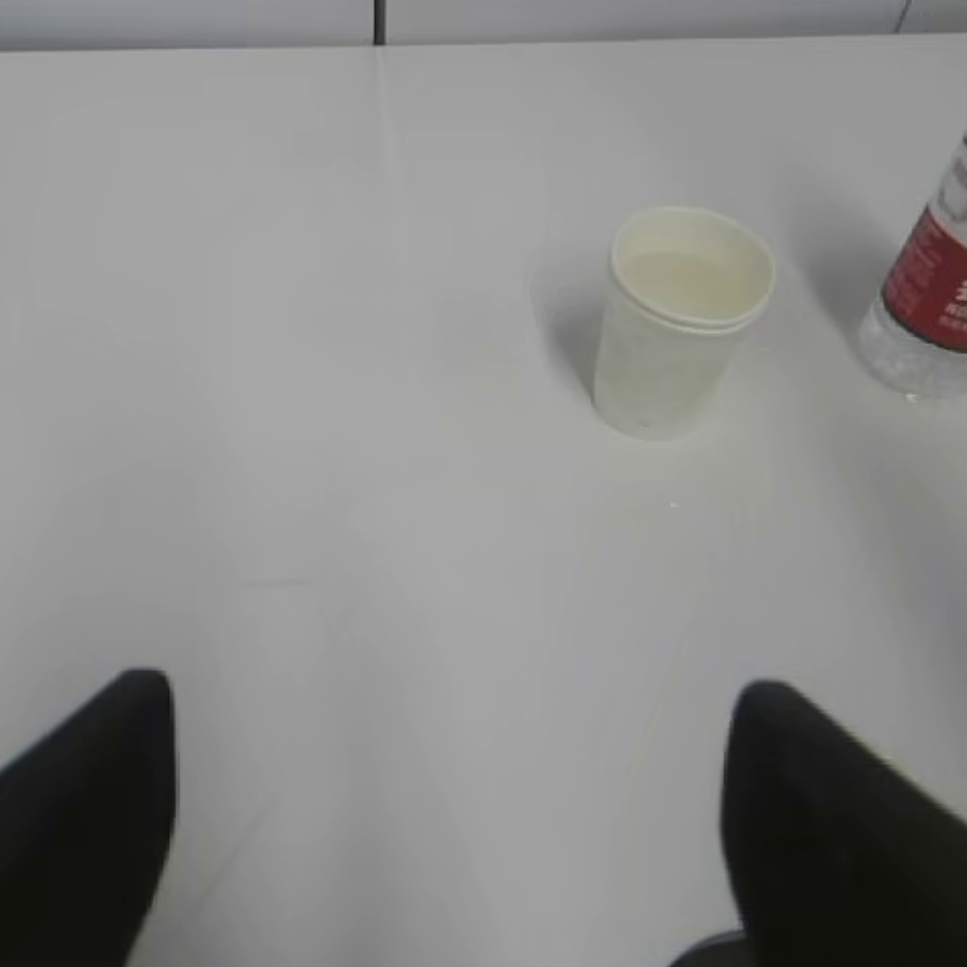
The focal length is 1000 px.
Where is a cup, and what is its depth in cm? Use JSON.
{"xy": [694, 277], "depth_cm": 43.1}
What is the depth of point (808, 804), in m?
0.097
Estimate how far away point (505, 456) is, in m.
0.464
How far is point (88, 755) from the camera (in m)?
0.094
